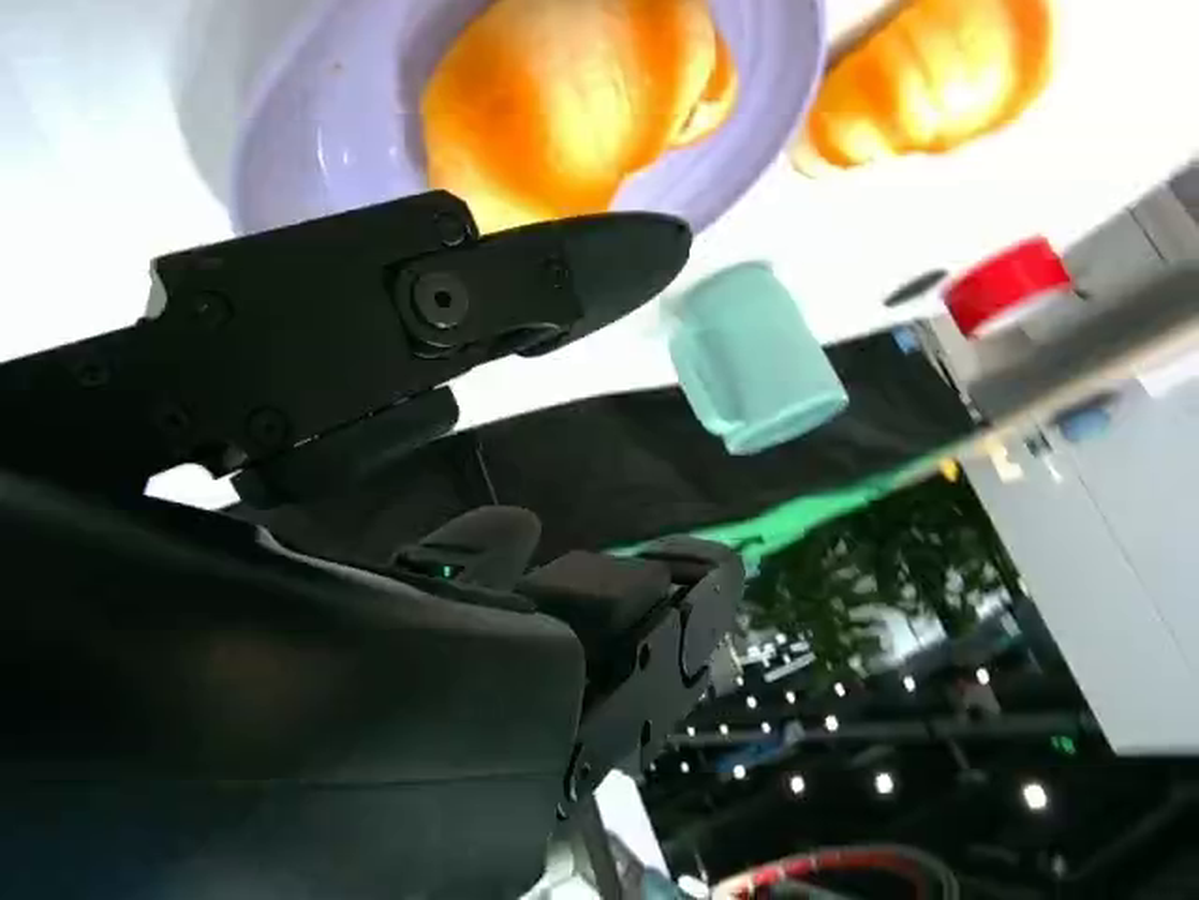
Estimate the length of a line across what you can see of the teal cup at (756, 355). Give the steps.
Actual size ≈ 8.3 cm
Edge pixels: (686, 394), (806, 328)
Apparent size = sqrt((806 - 686)^2 + (394 - 328)^2) = 137 px
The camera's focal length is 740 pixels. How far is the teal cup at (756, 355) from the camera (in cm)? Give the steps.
Depth = focal length * actual size / apparent size = 740 * 8.3 / 137 = 44.8 cm
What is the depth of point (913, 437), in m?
1.024
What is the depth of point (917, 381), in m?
1.051
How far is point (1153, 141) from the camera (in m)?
0.516
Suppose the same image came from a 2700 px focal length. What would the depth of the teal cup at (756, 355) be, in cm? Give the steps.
Depth = focal length * actual size / apparent size = 2700 * 8.3 / 137 = 163.6 cm
